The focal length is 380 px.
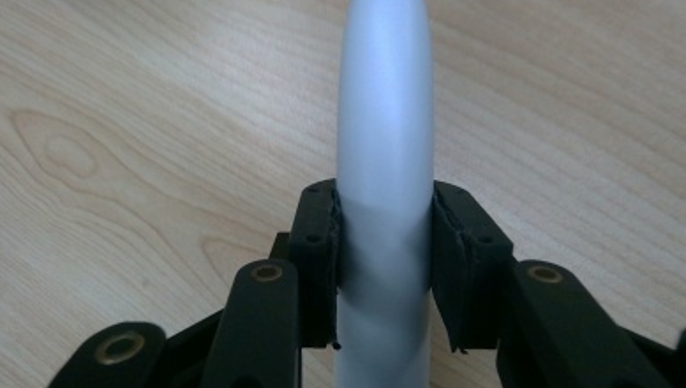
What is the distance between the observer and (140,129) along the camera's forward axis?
0.152 m

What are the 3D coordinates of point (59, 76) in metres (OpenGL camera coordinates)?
(-0.117, 0.049, -0.158)

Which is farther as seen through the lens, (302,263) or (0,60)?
(0,60)

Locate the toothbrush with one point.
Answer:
[385,134]

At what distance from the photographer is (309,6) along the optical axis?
0.497 feet

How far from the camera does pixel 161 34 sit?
15.6 cm

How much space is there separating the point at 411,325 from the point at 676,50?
143mm

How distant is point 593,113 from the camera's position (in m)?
0.138

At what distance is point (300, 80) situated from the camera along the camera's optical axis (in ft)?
0.488

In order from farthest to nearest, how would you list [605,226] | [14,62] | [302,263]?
[14,62]
[605,226]
[302,263]

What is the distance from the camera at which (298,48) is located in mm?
150

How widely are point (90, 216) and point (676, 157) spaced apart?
0.720 feet

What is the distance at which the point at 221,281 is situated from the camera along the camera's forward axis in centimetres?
14.4

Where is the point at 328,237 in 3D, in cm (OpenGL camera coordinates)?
(-0.3, -0.9, -7.7)

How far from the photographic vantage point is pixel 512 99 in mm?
141

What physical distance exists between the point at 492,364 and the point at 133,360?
119 mm

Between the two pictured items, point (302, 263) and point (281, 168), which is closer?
point (302, 263)

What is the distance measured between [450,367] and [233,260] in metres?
0.087
